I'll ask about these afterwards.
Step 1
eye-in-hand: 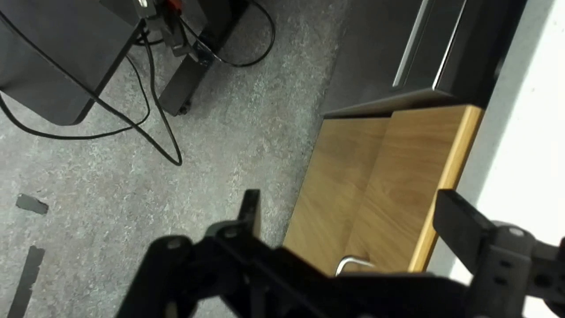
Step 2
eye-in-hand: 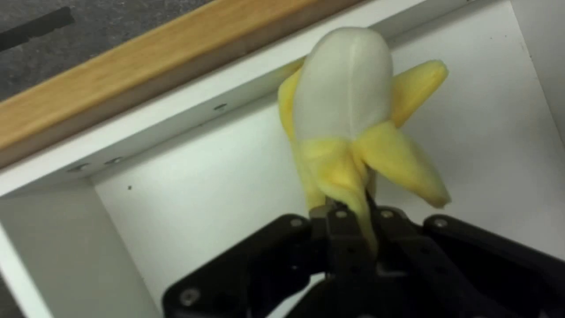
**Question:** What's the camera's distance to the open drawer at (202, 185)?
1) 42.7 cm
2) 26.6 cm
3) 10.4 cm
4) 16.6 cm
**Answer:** 2)

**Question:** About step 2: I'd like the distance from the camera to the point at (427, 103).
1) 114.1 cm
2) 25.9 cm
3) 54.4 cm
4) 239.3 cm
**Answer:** 2)

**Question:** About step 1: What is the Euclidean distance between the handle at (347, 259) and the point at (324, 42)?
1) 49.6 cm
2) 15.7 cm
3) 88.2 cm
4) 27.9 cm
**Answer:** 3)

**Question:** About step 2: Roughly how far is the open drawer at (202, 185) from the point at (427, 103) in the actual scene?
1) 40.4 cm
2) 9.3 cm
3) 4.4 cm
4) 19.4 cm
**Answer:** 4)

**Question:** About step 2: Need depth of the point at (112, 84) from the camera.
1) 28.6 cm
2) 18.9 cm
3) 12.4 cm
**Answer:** 3)

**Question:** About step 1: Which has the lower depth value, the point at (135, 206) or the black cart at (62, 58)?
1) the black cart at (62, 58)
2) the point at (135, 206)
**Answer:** 1)

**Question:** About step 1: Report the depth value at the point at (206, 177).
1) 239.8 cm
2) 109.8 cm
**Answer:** 2)

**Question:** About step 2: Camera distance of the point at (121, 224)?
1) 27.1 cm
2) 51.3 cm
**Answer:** 1)

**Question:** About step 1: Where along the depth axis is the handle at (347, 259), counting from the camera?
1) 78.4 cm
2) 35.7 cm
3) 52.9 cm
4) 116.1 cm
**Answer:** 2)

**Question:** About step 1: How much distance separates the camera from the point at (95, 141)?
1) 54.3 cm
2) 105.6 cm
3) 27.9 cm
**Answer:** 2)

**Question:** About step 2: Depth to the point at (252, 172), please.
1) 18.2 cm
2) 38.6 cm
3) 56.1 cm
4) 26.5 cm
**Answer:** 4)

